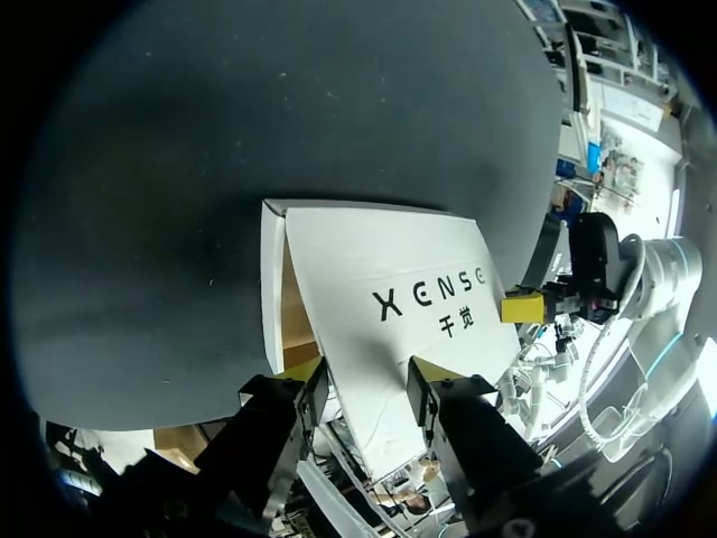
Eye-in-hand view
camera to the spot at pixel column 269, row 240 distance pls Approximately 13.1 centimetres.
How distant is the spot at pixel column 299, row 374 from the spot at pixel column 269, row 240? Approximately 8.0 centimetres.
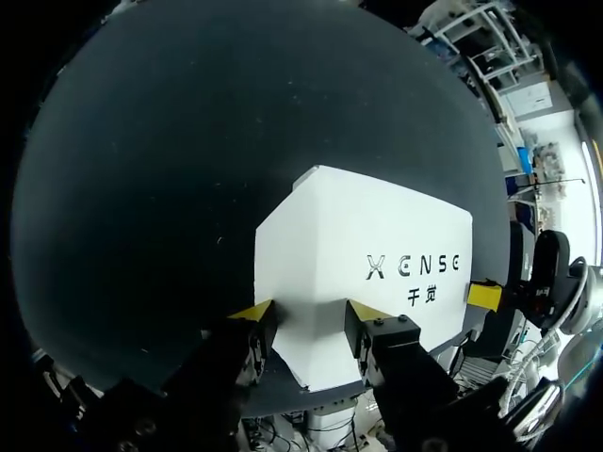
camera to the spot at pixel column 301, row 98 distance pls Approximately 15.1 centimetres.
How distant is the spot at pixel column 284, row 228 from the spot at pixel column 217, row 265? Approximately 5.5 centimetres.
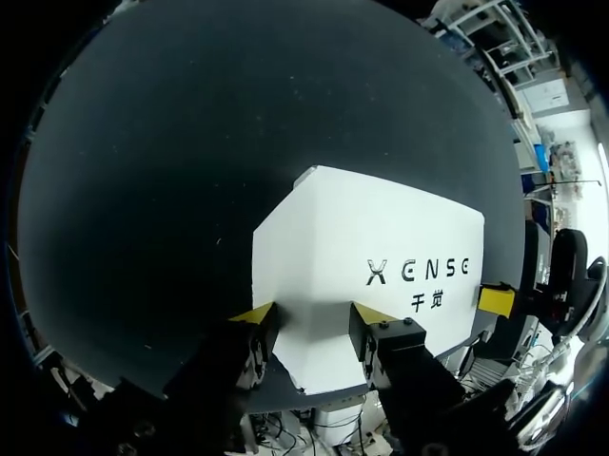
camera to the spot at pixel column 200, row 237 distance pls Approximately 12.3 centimetres.
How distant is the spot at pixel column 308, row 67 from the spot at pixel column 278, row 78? Approximately 3.6 centimetres.
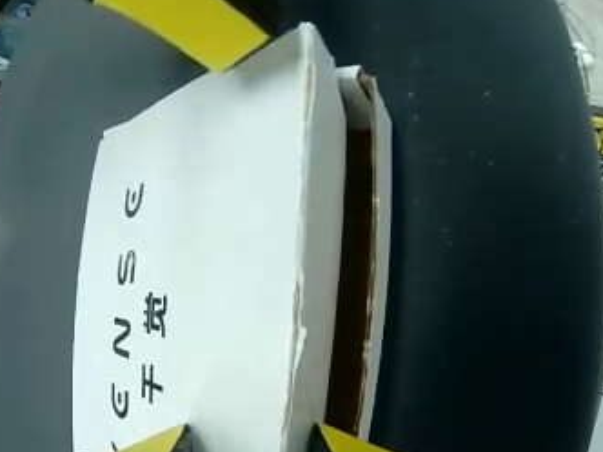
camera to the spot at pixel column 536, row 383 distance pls Approximately 11.4 centimetres.
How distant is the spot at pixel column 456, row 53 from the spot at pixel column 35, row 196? Approximately 35.8 centimetres.
